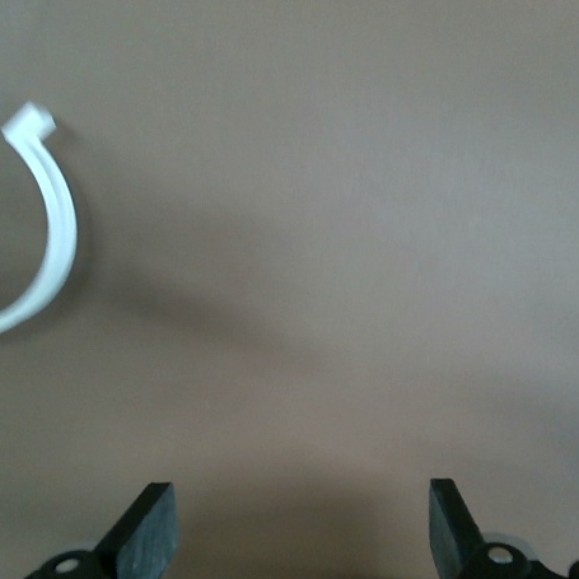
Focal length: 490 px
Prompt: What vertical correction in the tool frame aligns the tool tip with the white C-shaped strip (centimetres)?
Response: 16.9 centimetres up.

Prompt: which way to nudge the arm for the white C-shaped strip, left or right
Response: Left.

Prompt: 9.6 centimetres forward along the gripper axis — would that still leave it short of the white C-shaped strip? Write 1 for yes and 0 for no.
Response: 1

